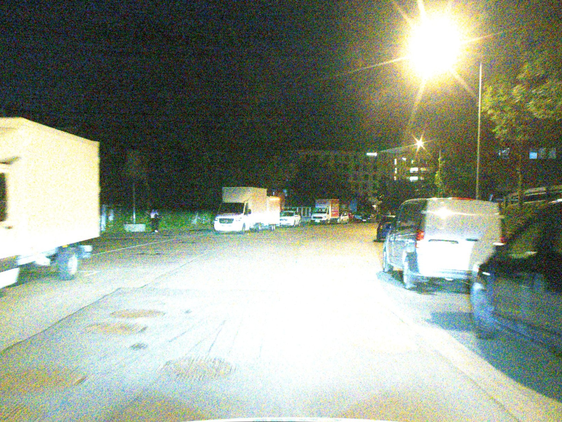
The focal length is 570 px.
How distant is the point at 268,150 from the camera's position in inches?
2307

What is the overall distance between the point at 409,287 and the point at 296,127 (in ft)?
158

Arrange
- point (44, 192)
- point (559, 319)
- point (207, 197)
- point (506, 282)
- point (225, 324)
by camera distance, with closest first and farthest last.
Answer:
point (559, 319)
point (506, 282)
point (225, 324)
point (44, 192)
point (207, 197)

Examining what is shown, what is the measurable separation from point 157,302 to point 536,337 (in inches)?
241

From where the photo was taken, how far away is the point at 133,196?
38.5 m

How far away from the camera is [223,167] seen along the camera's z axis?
46.9 m

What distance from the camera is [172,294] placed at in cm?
1084

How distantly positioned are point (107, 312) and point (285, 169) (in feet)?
158

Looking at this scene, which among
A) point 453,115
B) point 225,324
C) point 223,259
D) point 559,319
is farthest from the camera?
point 453,115

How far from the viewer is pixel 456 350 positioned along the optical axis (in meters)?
6.88

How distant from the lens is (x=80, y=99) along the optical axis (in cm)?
3657

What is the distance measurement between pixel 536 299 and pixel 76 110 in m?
35.4

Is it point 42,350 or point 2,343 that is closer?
point 42,350

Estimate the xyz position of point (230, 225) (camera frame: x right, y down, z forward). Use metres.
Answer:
(-3.38, 0.92, 37.78)

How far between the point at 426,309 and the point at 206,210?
38879mm

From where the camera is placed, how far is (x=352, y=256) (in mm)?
22429

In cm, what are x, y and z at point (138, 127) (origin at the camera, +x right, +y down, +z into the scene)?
(-937, -521, 3696)

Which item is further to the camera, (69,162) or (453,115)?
(453,115)

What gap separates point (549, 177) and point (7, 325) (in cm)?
6648

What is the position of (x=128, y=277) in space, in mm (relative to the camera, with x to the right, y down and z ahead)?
(-3734, 1540, 13786)

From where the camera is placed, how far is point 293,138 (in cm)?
5810

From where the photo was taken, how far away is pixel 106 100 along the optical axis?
119 feet

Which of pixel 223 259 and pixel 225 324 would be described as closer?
pixel 225 324
